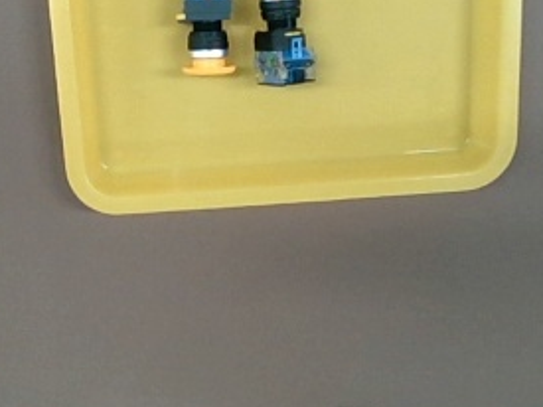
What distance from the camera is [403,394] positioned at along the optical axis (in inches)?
26.33

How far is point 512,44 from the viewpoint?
1.853ft

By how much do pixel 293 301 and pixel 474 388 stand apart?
17.5 cm

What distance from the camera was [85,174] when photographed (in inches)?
21.75

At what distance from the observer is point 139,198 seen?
22.21 inches

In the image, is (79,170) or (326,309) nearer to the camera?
(79,170)

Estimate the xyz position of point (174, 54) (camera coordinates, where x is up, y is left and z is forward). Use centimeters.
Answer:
(11.1, 7.2, 55.9)

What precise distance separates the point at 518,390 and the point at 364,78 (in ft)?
0.98

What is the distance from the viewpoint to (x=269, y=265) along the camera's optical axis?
0.62m

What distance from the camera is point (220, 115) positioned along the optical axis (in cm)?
57.8

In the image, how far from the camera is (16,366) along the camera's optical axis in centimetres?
61.4

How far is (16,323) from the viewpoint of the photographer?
60.3cm

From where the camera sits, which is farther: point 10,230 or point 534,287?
point 534,287

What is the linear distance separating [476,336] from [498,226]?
0.10 m

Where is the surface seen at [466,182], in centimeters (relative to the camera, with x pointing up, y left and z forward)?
(1.7, -14.4, 59.7)

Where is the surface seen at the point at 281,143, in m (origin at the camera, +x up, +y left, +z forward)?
(0.047, -0.006, 0.591)

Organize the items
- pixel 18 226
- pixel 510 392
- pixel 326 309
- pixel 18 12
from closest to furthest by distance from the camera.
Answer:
pixel 18 12, pixel 18 226, pixel 326 309, pixel 510 392

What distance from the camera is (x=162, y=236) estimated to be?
59.8 cm

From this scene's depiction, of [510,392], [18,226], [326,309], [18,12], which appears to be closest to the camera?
[18,12]

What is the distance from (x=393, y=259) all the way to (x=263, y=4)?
23.2cm

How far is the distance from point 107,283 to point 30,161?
116 mm

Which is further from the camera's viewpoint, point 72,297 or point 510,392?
point 510,392

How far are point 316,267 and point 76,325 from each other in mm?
199
